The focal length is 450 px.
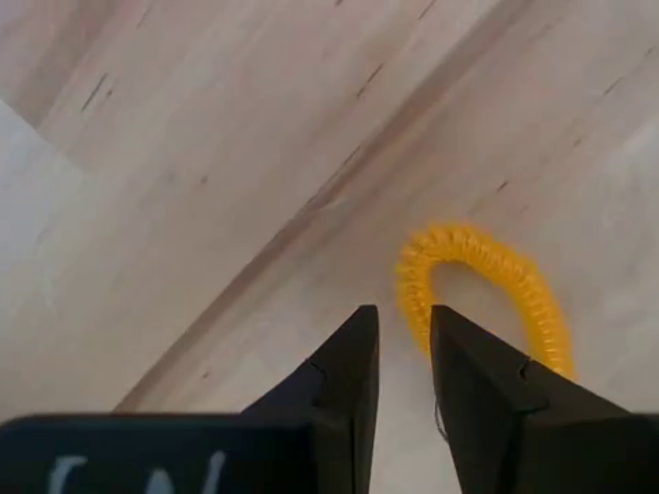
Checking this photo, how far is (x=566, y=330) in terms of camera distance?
115mm

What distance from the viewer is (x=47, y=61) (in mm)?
120

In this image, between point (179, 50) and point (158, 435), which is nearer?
point (158, 435)

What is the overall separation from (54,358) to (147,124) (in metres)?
0.08

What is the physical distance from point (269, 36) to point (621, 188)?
98mm

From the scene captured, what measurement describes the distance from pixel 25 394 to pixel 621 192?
0.18 meters

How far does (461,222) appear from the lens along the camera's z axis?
0.380ft

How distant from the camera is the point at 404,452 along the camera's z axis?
0.13 m

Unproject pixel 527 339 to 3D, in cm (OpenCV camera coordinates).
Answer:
(5.5, 2.6, 11.8)

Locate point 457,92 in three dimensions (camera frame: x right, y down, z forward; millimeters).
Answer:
(32, -39, 109)

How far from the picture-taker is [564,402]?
0.191ft

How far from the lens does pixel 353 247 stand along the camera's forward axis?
121 mm

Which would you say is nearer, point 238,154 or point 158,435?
point 158,435

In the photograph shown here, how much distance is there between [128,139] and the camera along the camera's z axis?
122 mm

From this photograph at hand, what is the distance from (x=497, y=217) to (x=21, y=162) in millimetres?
129

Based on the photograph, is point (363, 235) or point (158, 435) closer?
point (158, 435)

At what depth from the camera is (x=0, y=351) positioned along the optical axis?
141mm

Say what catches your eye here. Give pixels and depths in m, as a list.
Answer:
- orange spring keychain (486,297): 0.118 m
